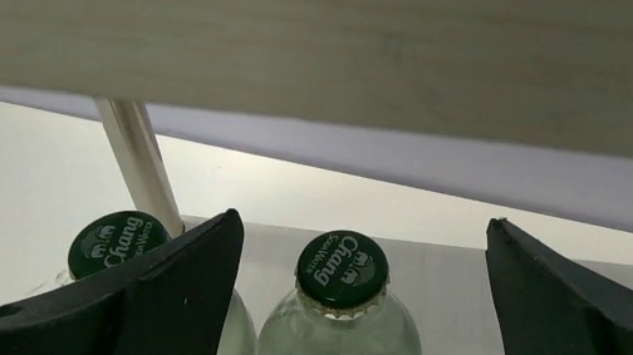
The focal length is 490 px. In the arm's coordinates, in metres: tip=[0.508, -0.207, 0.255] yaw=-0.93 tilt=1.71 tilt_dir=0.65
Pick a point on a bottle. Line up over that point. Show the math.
Bottle: at (338, 354)
Where the gripper would land: (362, 233)
Offset right in the picture ≈ -0.004 m
Offset up in the picture ≈ -0.018 m
Picture right, in the arm's axes = (cos(yaw), sin(yaw)) = (cos(-0.93), sin(-0.93)) = (0.598, -0.802)
Picture up, in the arm's axes = (-sin(yaw), cos(yaw)) = (0.802, 0.598)
Move = offset right × picture right + offset up × picture up = -0.004 × (0.598, -0.802) + (-0.018) × (0.802, 0.598) = (-0.017, -0.008) m
Goal = tip + move = (0.508, -0.207) + (-0.017, -0.008) = (0.491, -0.215) m
Length of the move = √((-0.017)² + (-0.008)²) = 0.019 m
Already lined up (within 0.02 m)? 0.019 < 0.02, so yes
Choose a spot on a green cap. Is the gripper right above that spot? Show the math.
Green cap: at (117, 237)
Where the gripper would land: (362, 233)
Offset right in the picture ≈ -0.072 m
Offset up in the picture ≈ -0.008 m
Picture right, in the arm's axes = (cos(yaw), sin(yaw)) = (cos(-0.93), sin(-0.93)) = (0.598, -0.802)
Picture up, in the arm's axes = (-sin(yaw), cos(yaw)) = (0.802, 0.598)
Move = offset right × picture right + offset up × picture up = -0.072 × (0.598, -0.802) + (-0.008) × (0.802, 0.598) = (-0.049, 0.053) m
Goal = tip + move = (0.508, -0.207) + (-0.049, 0.053) = (0.459, -0.154) m
Length of the move = √((-0.049)² + 0.053²) = 0.072 m
Lined up (within 0.02 m)? 0.072 ≥ 0.02, so no
